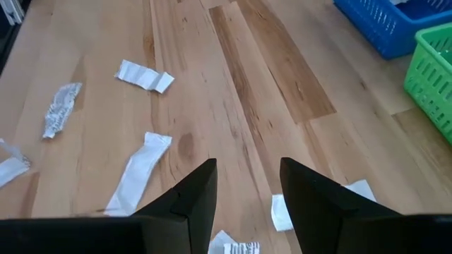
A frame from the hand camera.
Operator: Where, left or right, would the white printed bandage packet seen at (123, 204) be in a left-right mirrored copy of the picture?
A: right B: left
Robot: A
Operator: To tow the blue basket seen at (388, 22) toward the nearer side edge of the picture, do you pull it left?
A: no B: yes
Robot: A
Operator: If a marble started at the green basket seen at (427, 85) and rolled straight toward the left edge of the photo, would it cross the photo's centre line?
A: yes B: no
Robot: A
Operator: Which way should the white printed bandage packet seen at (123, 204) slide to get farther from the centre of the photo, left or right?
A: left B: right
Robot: A
